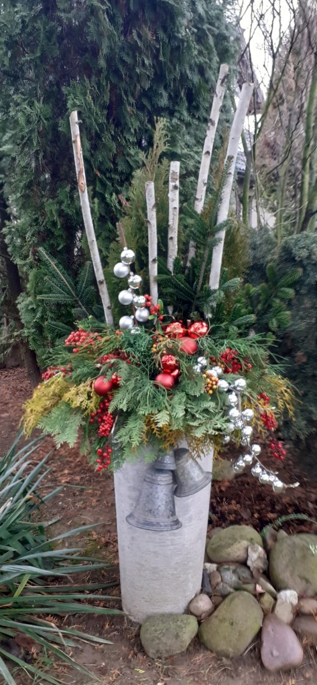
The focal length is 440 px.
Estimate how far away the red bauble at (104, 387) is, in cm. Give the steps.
Edges: (103, 375), (103, 396)
Actual size ≈ 7.2 cm
Apparent size = 396 − 375 = 21 px
Depth = focal length × actual size / apparent size = 440 × 7.2 / 21 = 150.9 cm
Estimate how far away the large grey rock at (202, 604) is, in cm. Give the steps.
Edges: (209, 596), (191, 614)
Actual size ≈ 11.8 cm
Apparent size = √((209 − 191)² + (614 − 596)²) = 25 px
Depth = focal length × actual size / apparent size = 440 × 11.8 / 25 = 207.7 cm
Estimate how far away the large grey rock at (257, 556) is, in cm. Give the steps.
Edges: (258, 544), (258, 571)
Actual size ≈ 14.0 cm
Apparent size = 571 − 544 = 27 px
Depth = focal length × actual size / apparent size = 440 × 14.0 / 27 = 228.1 cm
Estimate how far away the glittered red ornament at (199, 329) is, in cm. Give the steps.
Edges: (187, 330), (208, 330)
Actual size ≈ 7.8 cm
Apparent size = 208 − 187 = 21 px
Depth = focal length × actual size / apparent size = 440 × 7.8 / 21 = 163.4 cm
